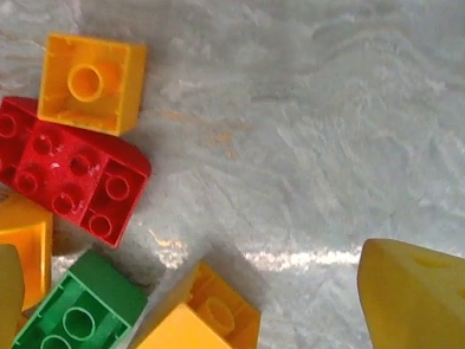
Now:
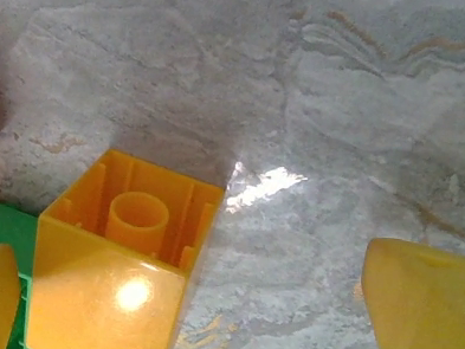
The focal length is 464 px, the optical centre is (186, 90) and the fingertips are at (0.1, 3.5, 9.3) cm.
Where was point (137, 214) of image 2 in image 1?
[218, 315]
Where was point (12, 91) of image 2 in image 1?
[154, 197]
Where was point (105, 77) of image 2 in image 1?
[223, 220]
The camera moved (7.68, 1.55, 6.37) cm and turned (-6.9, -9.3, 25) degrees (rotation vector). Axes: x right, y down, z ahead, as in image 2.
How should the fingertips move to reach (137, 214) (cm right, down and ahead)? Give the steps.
In image 1: (218, 315)
Lens distortion: small
Corrected for the turn = (218, 315) rotated by (6.9, 9.3, -25) degrees = (370, 209)
Disparity in x = 370 - 137 = 233 px
Pixels from centre = 370 - 186 = 184 px
Depth = (focal length × move right - pixels from centre × move ahead) / disparity = (464 × 7.68 - 184 × 6.37) / 233 = (3563.52 - 1172.08) / 233 = 2391.44 / 233 = 10.3 cm
Right of the camera = (x - centre x) × depth / focal length = (137 - 186) × 10.3 / 464 = -1.1 cm
Down from the camera = (y - centre y) × depth / focal length = (214 - 90) × 10.3 / 464 = 2.8 cm
Offset = (right, down, depth) - fingertips = (-1.1, 2.8, 10.3) - (0.1, 3.5, 9.3) = (-1.2, -0.7, 1.0) cm
Between the fingers? maybe
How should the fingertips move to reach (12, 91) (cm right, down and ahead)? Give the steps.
In image 1: (154, 197)
Lens distortion: small
Corrected for the turn = (154, 197) rotated by (6.9, 9.3, -25) degrees = (263, 129)
Disparity in x = 263 - 12 = 251 px
Pixels from centre = 263 - 186 = 77 px
Depth = (focal length × move right - pixels from centre × move ahead) / disparity = (464 × 7.68 - 77 × 6.37) / 251 = (3563.52 - 490.49) / 251 = 3073.03 / 251 = 12.2 cm
Right of the camera = (x - centre x) × depth / focal length = (12 - 186) × 12.2 / 464 = -4.6 cm
Down from the camera = (y - centre y) × depth / focal length = (91 - 90) × 12.2 / 464 = 0.0 cm
Offset = (right, down, depth) - fingertips = (-4.6, 0.0, 12.2) - (0.1, 3.5, 9.3) = (-4.7, -3.5, 2.9) cm
Between the fingers? no
